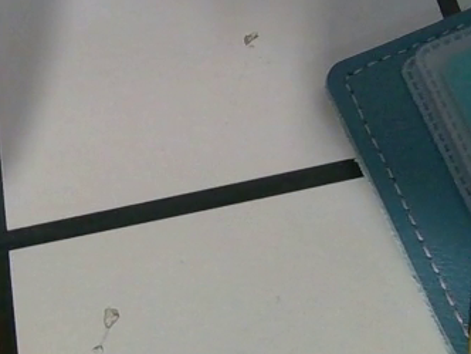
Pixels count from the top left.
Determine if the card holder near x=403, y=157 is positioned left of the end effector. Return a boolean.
False
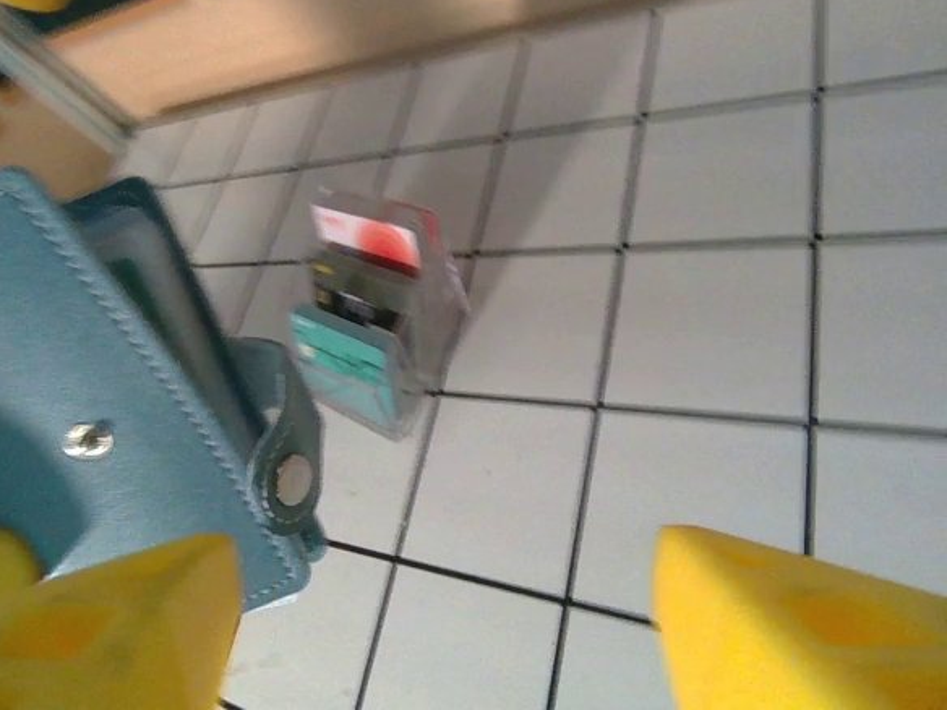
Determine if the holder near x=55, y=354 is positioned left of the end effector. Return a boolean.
True
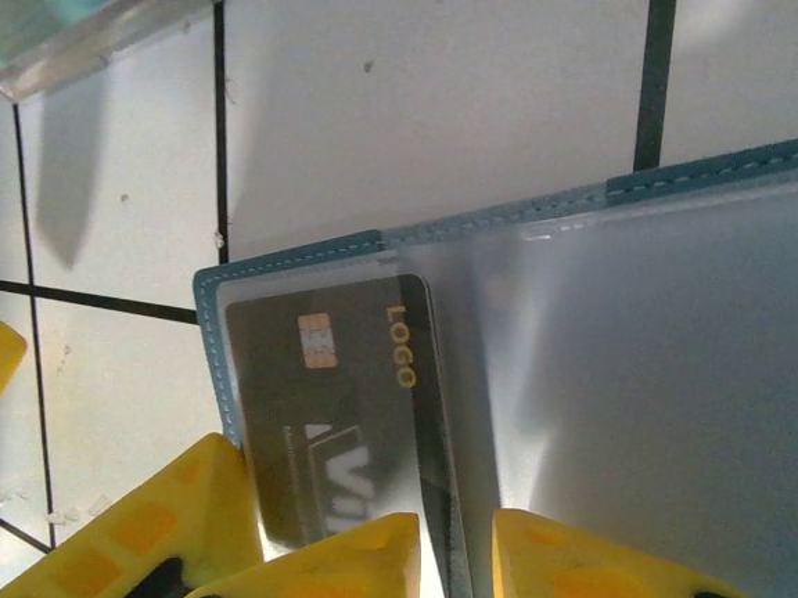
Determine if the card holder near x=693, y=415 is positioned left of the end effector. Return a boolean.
False
